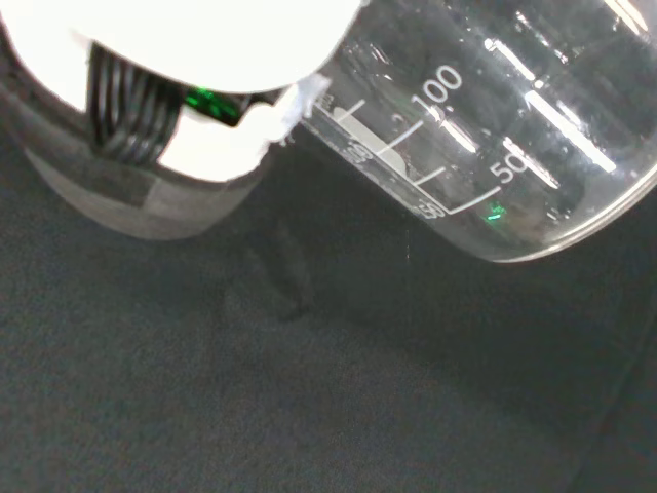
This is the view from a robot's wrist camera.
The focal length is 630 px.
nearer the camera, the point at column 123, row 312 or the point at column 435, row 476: The point at column 123, row 312.
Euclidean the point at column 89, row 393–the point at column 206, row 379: 48 millimeters.
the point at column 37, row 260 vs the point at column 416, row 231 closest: The point at column 37, row 260.
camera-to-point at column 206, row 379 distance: 278 millimeters.
